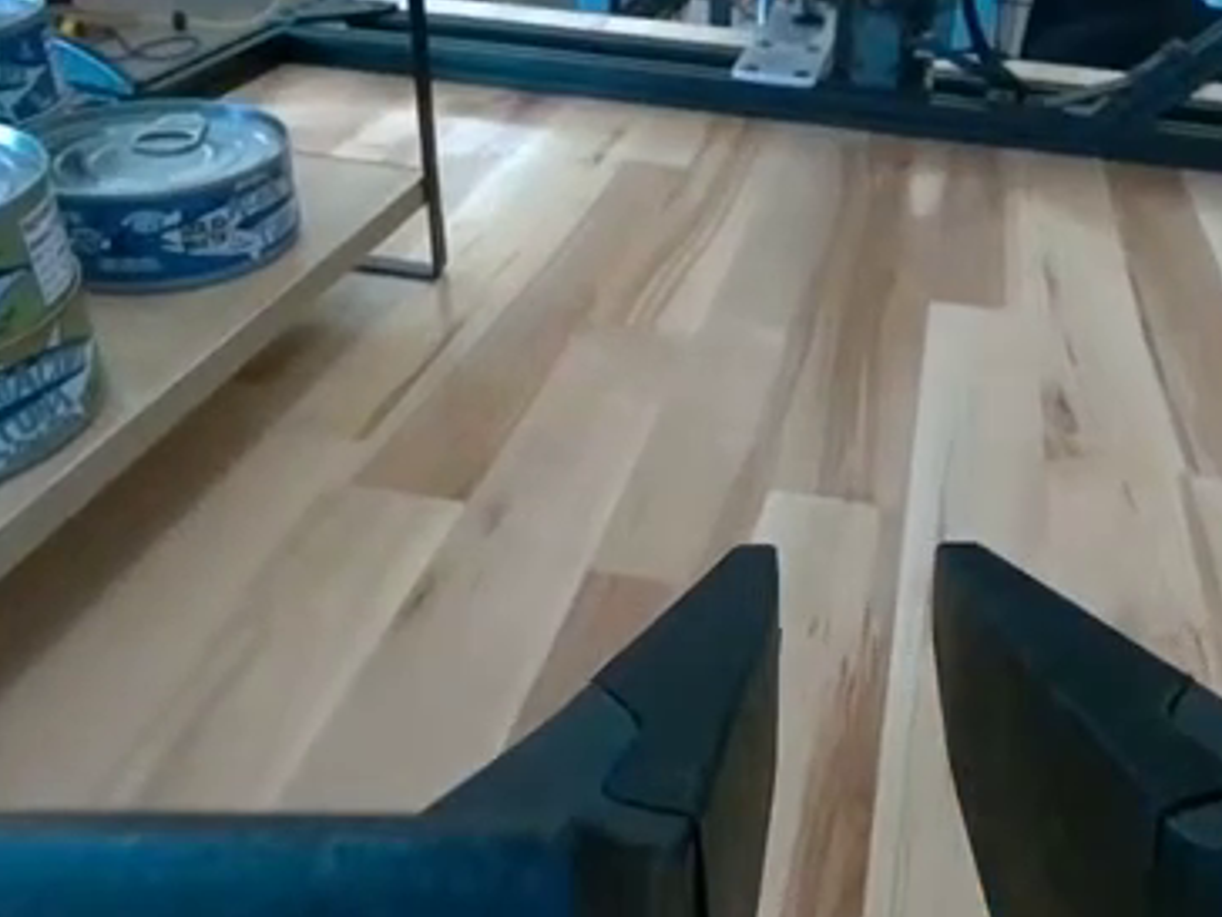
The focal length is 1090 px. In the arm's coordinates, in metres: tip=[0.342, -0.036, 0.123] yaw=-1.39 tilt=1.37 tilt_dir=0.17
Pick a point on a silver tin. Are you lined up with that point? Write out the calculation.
Silver tin: at (169, 166)
Spot straight below the gripper: below the image
Gap right in the image ≈ -0.197 m
Gap up in the image ≈ 0.246 m
Image right, in the arm's axes = (cos(yaw), sin(yaw)) = (cos(-1.39), sin(-1.39)) = (0.180, -0.984)
Image up, in the arm's axes = (-sin(yaw), cos(yaw)) = (0.984, 0.180)
Move = gap right · image right + gap up · image up = -0.197 · (0.180, -0.984) + 0.246 · (0.984, 0.180) = (0.207, 0.238) m
New position = tip + move = (0.342, -0.036) + (0.207, 0.238) = (0.549, 0.202) m
Distance to move = √(0.207² + 0.238²) = 0.315 m
Lined up (within 0.02 m)? 0.315 ≥ 0.02, so no
